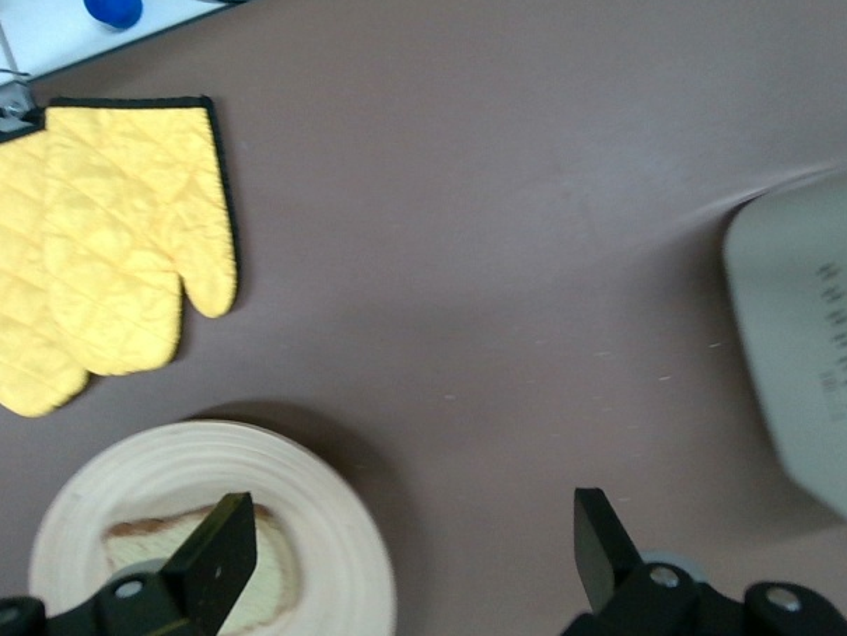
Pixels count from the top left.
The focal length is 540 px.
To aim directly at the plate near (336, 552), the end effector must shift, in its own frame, down.
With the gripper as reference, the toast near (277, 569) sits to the left.
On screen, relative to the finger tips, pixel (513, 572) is lower.
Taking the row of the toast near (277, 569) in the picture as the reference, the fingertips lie above it.
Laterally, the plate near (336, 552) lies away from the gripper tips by 8.2 cm to the left.
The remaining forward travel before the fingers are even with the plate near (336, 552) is 26.6 cm.
